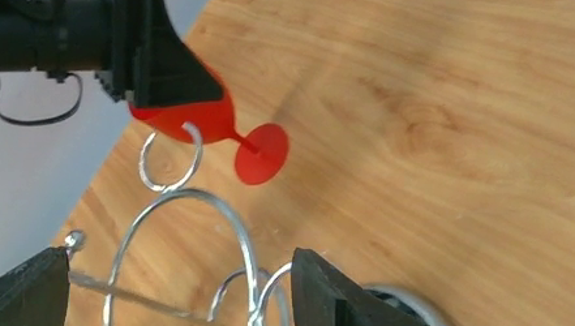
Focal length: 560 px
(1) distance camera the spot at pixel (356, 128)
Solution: 574 mm
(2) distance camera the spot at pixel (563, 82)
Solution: 475 mm
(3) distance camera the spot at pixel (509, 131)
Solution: 484 mm
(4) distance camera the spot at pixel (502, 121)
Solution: 490 mm
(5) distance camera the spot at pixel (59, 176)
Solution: 851 mm
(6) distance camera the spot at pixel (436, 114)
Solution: 529 mm
